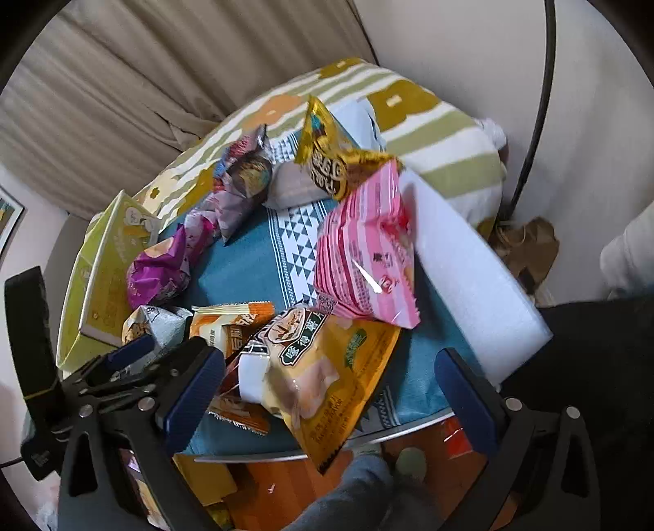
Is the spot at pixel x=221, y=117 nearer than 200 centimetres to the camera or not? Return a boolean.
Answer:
true
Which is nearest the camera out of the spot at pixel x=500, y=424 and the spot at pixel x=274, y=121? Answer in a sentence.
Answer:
For the spot at pixel x=500, y=424 versus the spot at pixel x=274, y=121, closer to the camera is the spot at pixel x=500, y=424.
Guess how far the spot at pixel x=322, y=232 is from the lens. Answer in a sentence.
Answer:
Seen from the camera, the spot at pixel x=322, y=232 lies at a depth of 17.4 centimetres.
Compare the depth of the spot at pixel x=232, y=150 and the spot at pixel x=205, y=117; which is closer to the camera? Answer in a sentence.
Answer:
Looking at the spot at pixel x=232, y=150 and the spot at pixel x=205, y=117, the camera sits closer to the spot at pixel x=232, y=150.
